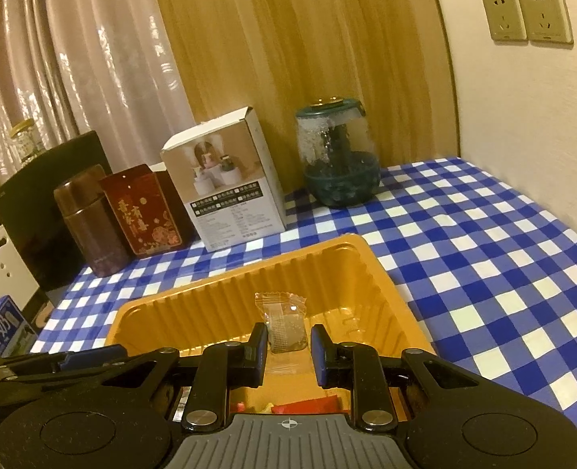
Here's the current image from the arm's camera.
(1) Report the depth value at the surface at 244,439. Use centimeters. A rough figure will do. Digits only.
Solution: 5
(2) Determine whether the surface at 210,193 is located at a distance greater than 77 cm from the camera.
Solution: no
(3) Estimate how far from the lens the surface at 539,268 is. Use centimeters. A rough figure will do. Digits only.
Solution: 25
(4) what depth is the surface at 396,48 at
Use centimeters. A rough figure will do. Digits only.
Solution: 46
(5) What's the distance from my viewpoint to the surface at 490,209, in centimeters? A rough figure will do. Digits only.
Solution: 37
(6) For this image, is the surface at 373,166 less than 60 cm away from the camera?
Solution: yes
